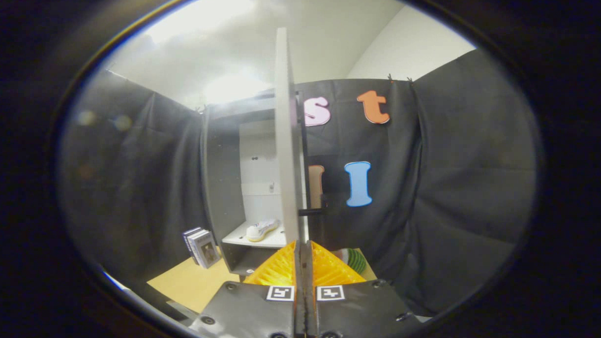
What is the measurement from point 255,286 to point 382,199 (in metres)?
1.011

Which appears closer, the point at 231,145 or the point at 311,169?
the point at 231,145

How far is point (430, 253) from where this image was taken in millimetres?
623

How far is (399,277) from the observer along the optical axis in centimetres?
81.2

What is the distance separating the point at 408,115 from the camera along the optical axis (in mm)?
828

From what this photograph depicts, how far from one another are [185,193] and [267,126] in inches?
30.66

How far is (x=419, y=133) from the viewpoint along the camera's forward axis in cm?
82.6

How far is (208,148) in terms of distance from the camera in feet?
1.783

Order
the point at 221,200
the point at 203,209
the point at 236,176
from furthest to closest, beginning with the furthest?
1. the point at 203,209
2. the point at 236,176
3. the point at 221,200

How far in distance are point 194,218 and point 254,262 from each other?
0.627 m

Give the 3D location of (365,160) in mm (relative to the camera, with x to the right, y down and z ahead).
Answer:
(389, -62, 919)

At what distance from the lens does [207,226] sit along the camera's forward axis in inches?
39.04

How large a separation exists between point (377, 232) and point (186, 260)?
4.309ft

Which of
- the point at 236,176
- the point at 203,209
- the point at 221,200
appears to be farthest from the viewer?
the point at 203,209

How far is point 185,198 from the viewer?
0.908 meters

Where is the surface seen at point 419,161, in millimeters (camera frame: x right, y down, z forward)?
(772, -69, 846)

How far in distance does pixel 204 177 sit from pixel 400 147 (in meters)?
1.050

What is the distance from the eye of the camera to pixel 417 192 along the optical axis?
0.854 metres

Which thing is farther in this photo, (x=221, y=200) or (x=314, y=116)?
(x=314, y=116)

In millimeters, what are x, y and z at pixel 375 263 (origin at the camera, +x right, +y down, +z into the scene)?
(581, 835, 937)

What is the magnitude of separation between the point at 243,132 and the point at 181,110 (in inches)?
27.20

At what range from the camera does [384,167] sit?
2.956 feet
